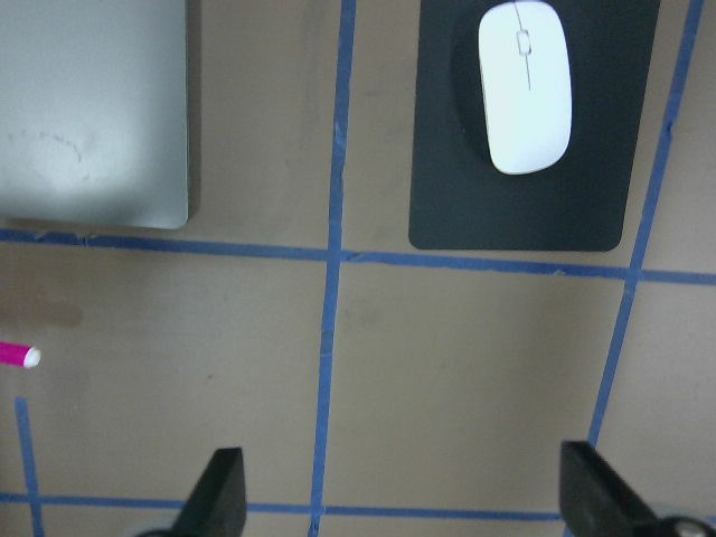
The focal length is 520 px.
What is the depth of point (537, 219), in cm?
39.5
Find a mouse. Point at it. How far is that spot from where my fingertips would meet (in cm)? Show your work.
Where the fingertips would meet: at (398, 455), depth ~ 16.0 cm
Mouse: at (526, 77), depth ~ 34.2 cm
Forward = object depth - fingertip depth = 34.2 - 16.0 = 18.2 cm
Right of the fingertips ~ 9.7 cm
Down from the fingertips ~ -18.3 cm
Total distance = sqrt(forward**2 + right**2 + down**2) = sqrt(18.2**2 + 9.7**2 + (-18.3)**2) = 27.6 cm
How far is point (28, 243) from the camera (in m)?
0.39
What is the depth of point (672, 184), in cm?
39.3
